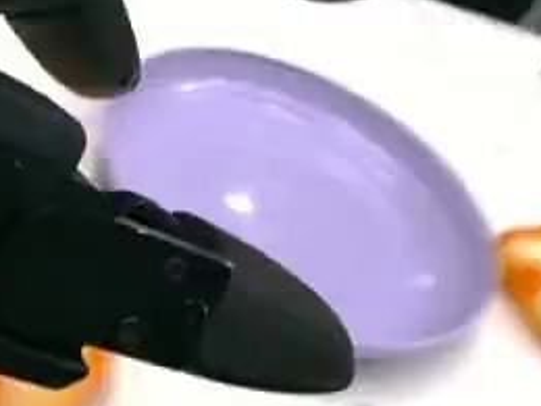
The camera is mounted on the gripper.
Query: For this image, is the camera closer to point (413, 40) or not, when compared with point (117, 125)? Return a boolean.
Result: false
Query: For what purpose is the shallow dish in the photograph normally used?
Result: Holding or serving food
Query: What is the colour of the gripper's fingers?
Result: Black
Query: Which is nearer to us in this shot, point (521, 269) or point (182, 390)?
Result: point (182, 390)
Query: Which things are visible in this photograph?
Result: A shallow oval dish, black gripper fingers, and parts of glossy orange objects are visible on a white surface.
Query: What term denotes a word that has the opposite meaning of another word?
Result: An antonym
